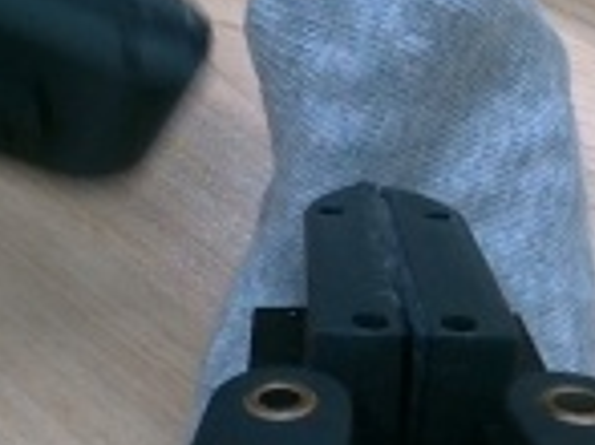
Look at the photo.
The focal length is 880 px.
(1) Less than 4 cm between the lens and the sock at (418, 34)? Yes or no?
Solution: no
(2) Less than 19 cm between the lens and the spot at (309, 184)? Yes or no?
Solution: yes
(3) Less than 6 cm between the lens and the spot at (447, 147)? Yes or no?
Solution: no
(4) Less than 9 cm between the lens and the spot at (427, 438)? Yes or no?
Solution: yes
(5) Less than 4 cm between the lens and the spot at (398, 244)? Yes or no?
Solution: no
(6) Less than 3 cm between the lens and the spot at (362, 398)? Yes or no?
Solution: no
